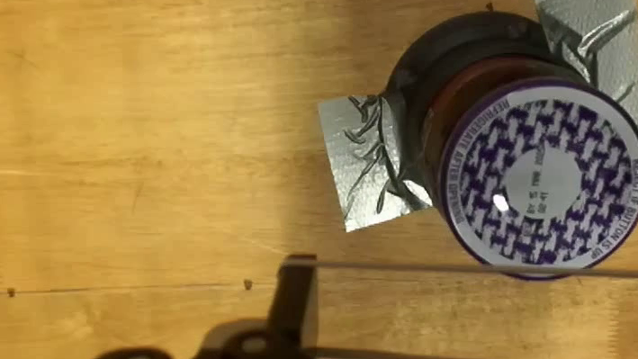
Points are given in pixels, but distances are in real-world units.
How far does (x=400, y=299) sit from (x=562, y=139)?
0.575 feet

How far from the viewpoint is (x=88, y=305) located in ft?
1.236

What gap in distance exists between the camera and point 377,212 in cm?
34.7

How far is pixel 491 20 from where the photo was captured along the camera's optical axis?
317mm

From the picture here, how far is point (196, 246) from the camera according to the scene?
0.363m

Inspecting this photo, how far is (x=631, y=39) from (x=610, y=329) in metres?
0.158

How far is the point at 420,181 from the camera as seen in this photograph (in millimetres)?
339

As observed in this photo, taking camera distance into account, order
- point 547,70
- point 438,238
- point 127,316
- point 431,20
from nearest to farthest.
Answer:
point 547,70, point 431,20, point 438,238, point 127,316

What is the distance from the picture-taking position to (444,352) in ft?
1.200

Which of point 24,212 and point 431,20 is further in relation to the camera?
point 24,212

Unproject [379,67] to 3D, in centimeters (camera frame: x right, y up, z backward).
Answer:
(3.1, 5.6, -33.1)

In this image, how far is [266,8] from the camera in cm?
33.0

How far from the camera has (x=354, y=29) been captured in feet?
1.076

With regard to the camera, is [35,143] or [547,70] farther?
[35,143]

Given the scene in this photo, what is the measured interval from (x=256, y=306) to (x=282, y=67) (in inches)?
5.19

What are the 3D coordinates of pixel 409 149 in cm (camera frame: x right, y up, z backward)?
(4.7, 1.5, -33.4)

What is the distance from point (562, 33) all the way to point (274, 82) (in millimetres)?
145

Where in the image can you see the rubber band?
(393,266)
